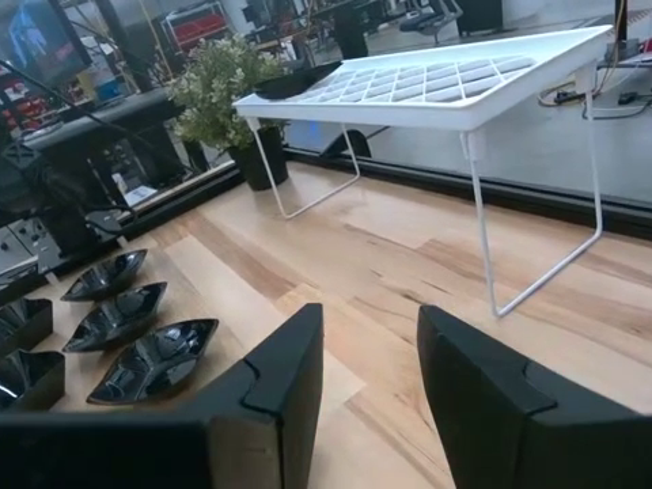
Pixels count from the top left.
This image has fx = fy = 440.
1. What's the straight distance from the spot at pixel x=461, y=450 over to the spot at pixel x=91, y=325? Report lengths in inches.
Somewhere around 17.5 inches.
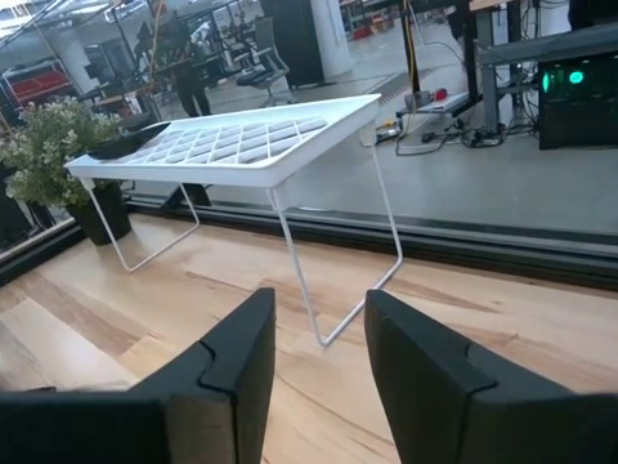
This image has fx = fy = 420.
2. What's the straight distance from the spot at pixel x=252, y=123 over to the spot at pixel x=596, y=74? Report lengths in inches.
Somewhere around 100.7 inches.
